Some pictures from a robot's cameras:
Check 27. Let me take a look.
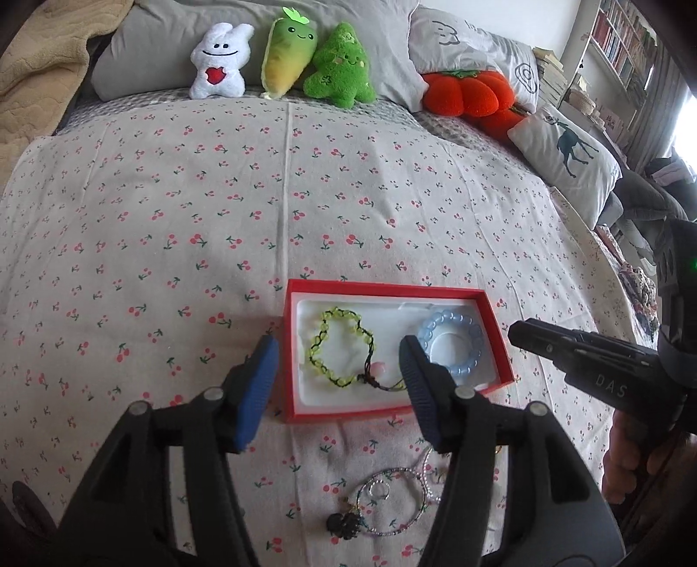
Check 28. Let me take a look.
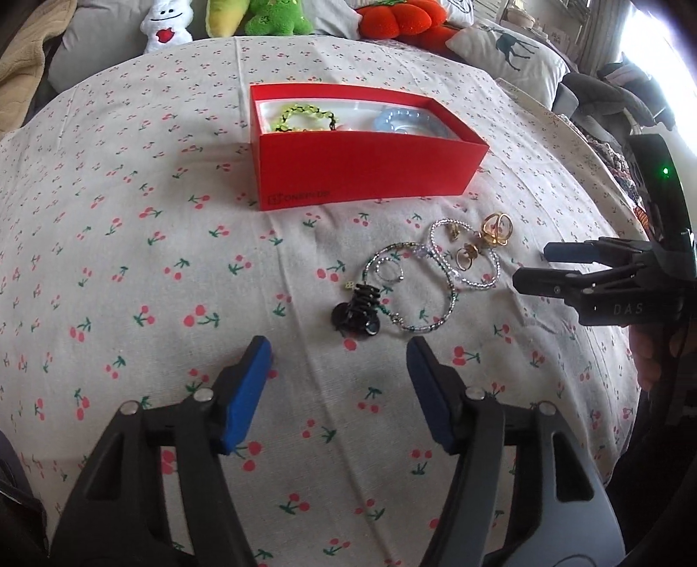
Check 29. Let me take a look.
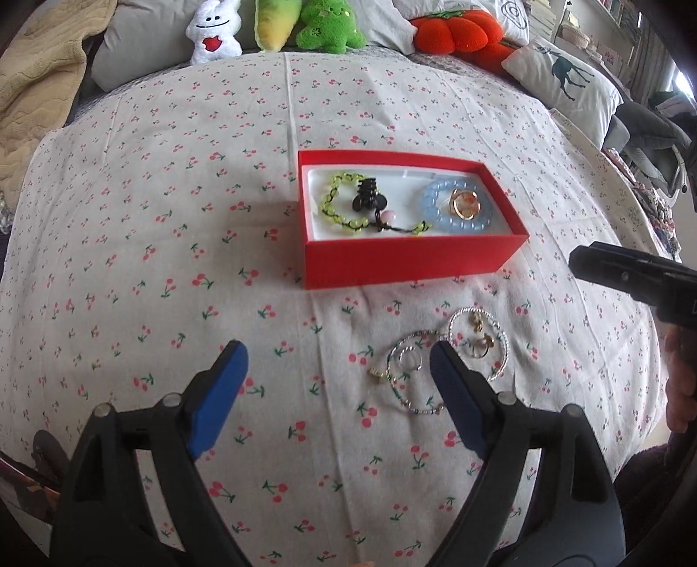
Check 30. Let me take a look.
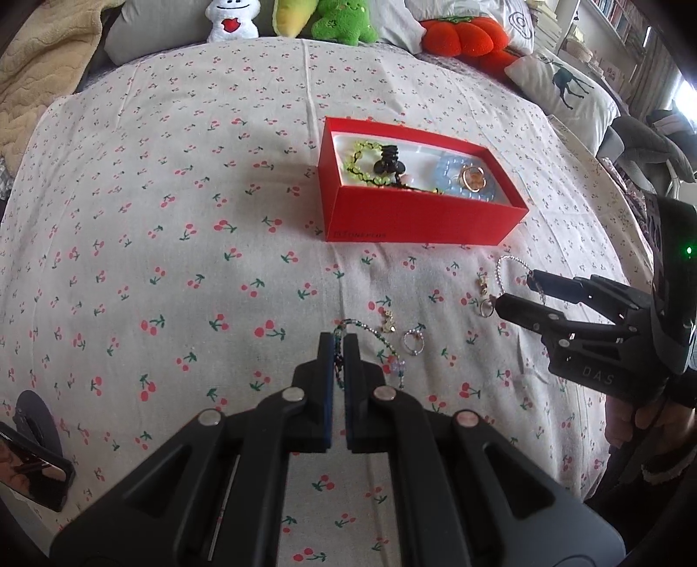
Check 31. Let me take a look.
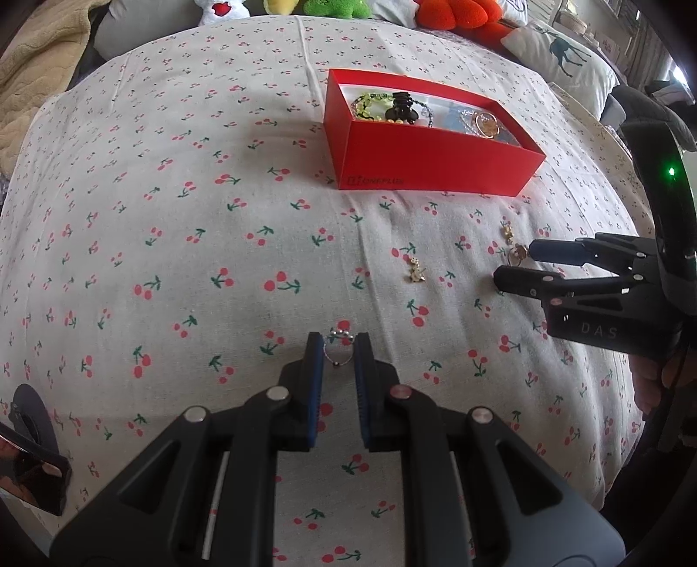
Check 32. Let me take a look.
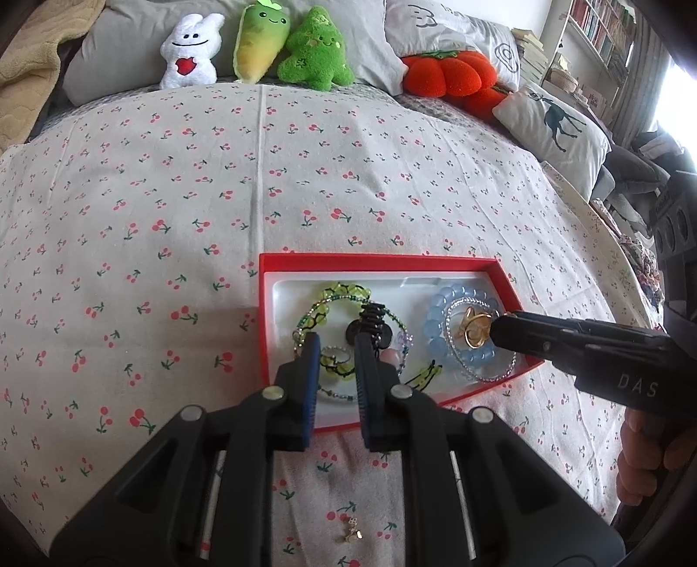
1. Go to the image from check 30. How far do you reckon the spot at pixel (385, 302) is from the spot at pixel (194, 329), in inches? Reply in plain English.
Roughly 5.1 in in a straight line.
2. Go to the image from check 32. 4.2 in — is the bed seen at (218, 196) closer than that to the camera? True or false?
false
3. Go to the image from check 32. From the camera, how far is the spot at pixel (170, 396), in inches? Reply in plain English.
The depth is 4.8 in.
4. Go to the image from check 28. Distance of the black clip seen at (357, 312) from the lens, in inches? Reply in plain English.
I'd say 5.0 in.
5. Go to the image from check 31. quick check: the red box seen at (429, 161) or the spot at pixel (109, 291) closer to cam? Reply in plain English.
The spot at pixel (109, 291), it seems.
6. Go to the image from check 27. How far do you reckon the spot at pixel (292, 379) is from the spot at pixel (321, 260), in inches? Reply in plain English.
Close to 5.3 in.
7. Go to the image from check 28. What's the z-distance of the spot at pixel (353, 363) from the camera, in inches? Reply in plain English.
The depth is 4.8 in.
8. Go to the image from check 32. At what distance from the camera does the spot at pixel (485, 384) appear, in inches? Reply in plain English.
I'd estimate 5.2 in.
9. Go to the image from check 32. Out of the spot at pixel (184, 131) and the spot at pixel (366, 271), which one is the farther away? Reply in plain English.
The spot at pixel (184, 131) lies farther out.
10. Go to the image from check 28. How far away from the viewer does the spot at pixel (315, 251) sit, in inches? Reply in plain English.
6.1 in, roughly.
